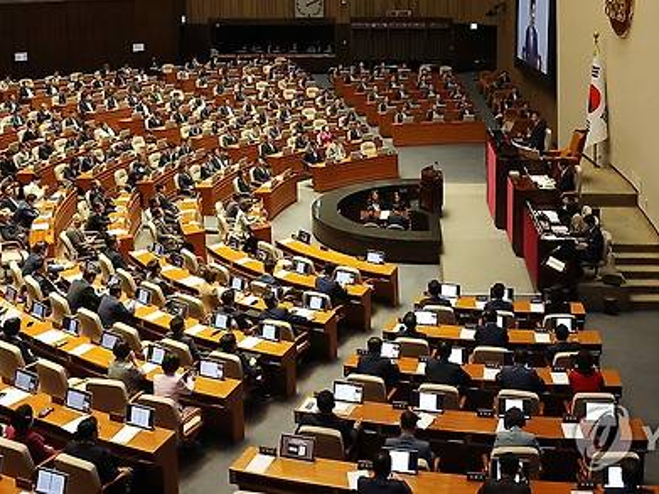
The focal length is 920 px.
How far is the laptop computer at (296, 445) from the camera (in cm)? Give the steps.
Endpoints: (279, 447), (314, 447)
Actual span ≈ 30.0 cm
Span in pixels = 314 - 279 = 35 px
Depth = focal length × actual span / span in pixels = 920 × 30.0 / 35 = 788.6 cm
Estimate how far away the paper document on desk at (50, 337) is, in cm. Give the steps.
Endpoints: (35, 336), (70, 336)
Actual span ≈ 40.8 cm
Span in pixels = 70 - 35 = 35 px
Depth = focal length × actual span / span in pixels = 920 × 40.8 / 35 = 1072.5 cm
